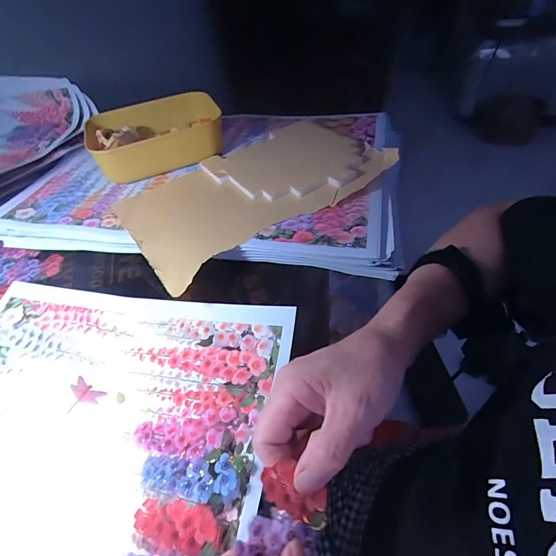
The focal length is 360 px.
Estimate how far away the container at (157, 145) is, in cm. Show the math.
Endpoints: (85, 147), (221, 113)
Actual span ≈ 21.2 cm
Span in the image = √((221 − 85)² + (147 − 113)²) = 140 px
Distance = focal length × actual span ÷ span in the image = 360 × 21.2 ÷ 140 = 54.5 cm
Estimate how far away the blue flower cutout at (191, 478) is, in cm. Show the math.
Endpoints: (141, 483), (240, 477)
Actual span ≈ 7.4 cm
Span in the image = √((240 − 141)² + (483 − 477)²) = 99 px
Distance = focal length × actual span ÷ span in the image = 360 × 7.4 ÷ 99 = 26.9 cm
